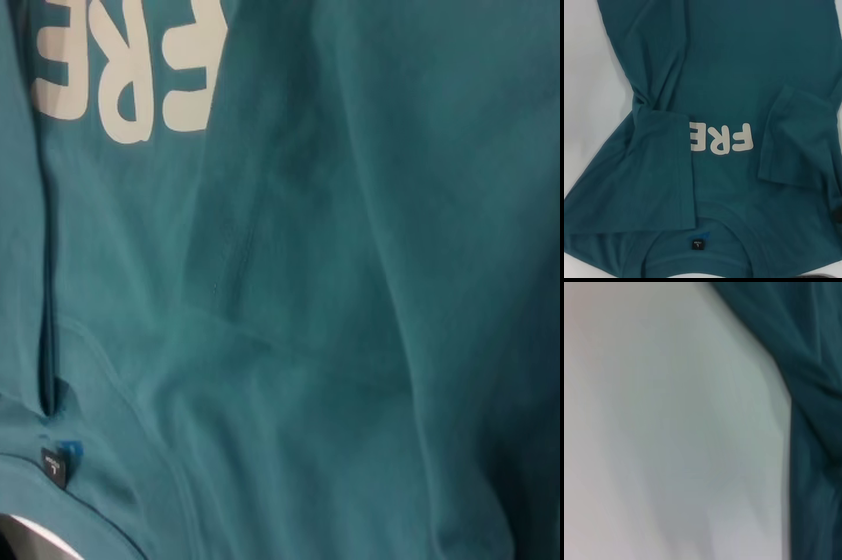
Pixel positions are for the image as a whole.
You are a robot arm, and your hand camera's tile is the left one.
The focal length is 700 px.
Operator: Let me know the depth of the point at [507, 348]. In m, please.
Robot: 0.167 m or so.
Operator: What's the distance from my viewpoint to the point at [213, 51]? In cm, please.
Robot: Its depth is about 22.2 cm.
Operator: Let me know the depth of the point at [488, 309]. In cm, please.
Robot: Looks like 16.5 cm.
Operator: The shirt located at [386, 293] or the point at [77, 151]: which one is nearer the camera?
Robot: Should be the shirt located at [386, 293].
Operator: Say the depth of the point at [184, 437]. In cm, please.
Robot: 24.8 cm, roughly.
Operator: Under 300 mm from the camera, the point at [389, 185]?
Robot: yes
